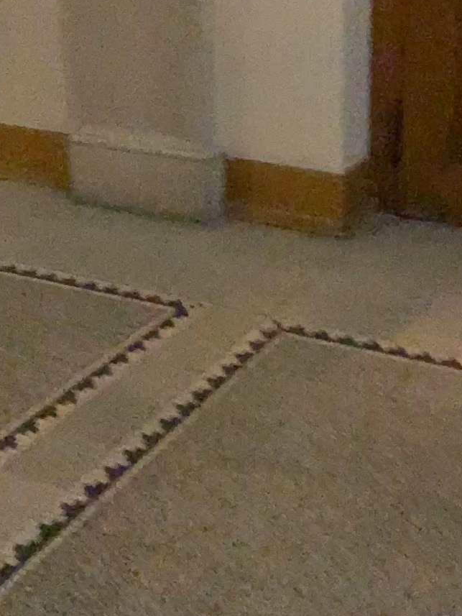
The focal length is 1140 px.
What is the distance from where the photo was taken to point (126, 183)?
421 centimetres

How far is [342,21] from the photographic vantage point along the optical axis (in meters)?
3.81

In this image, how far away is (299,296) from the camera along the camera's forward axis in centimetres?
355

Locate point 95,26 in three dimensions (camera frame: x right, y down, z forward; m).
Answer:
(-0.49, -1.02, 4.10)

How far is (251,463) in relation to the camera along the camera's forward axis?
2.72m

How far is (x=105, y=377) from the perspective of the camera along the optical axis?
10.3 feet

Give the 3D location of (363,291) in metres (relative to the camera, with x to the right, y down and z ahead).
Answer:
(0.42, -0.05, 3.56)

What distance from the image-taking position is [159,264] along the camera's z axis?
3.80m

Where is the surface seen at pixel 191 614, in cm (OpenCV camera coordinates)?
(-7, 58, 225)

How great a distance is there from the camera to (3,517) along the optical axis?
255cm

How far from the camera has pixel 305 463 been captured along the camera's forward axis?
2.71 metres

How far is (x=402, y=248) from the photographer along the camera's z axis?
386 cm
